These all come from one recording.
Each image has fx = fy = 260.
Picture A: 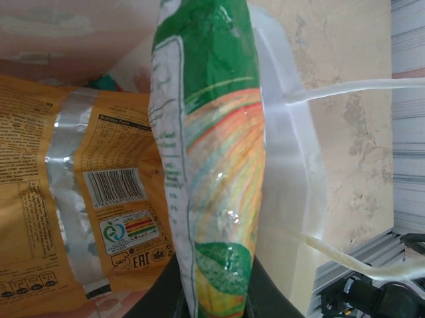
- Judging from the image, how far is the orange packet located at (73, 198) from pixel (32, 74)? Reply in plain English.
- The distance of the orange packet located at (73, 198) from pixel (32, 74) is about 10.8cm.
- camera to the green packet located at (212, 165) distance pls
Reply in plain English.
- The green packet located at (212, 165) has a depth from the camera of 5.8cm.
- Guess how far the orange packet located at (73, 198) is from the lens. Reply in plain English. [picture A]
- The range from the camera to the orange packet located at (73, 198) is 16.9cm.
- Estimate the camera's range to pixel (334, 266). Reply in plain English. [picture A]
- Pixel (334, 266) has a depth from the camera of 59.0cm.
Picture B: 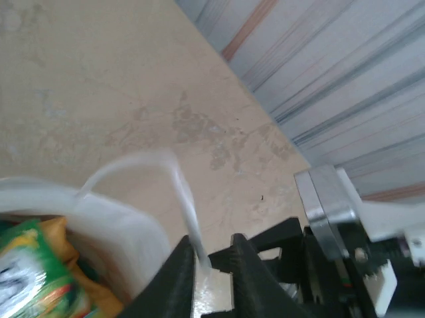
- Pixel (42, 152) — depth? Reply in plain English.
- From the viewpoint of this photo, pixel (42, 152) is 37.4cm away.
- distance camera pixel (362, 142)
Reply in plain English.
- From the lens, pixel (362, 142) is about 59.0cm away.
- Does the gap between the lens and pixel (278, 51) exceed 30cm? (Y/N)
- Y
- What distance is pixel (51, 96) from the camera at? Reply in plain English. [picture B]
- The picture puts pixel (51, 96) at a depth of 40.6cm.
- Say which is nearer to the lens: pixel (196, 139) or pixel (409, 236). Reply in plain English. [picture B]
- Of pixel (196, 139) and pixel (409, 236), the one in front from the camera's view is pixel (409, 236).
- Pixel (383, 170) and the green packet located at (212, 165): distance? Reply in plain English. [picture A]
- The actual distance between pixel (383, 170) and the green packet located at (212, 165) is close to 79.2cm.
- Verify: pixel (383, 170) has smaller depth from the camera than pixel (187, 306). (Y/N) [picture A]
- N
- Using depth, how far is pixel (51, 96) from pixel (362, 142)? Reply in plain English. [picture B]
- Pixel (51, 96) and pixel (362, 142) sit about 63.2cm from each other.
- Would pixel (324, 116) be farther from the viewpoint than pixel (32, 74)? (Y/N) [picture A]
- Y
